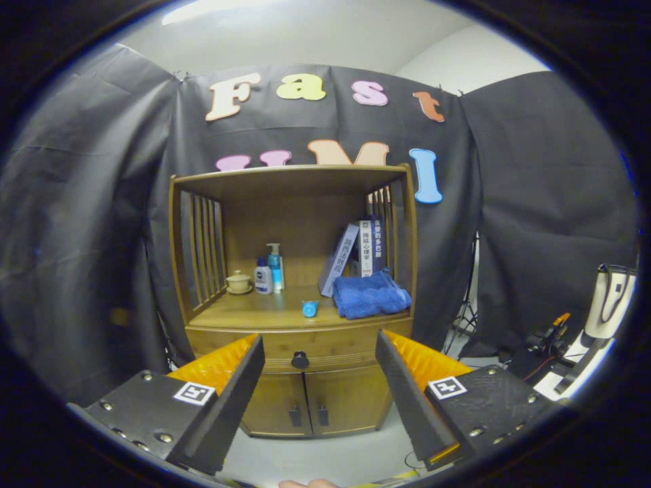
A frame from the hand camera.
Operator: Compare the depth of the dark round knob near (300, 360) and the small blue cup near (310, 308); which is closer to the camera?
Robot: the dark round knob
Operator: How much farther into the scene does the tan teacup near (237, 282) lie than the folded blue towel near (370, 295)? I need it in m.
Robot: 0.185 m
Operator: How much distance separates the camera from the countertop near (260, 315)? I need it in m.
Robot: 0.505 m
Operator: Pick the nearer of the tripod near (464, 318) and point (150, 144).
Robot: point (150, 144)
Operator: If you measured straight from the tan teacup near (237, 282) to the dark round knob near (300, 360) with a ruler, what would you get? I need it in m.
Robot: 0.372 m
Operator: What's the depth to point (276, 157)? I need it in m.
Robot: 0.814 m
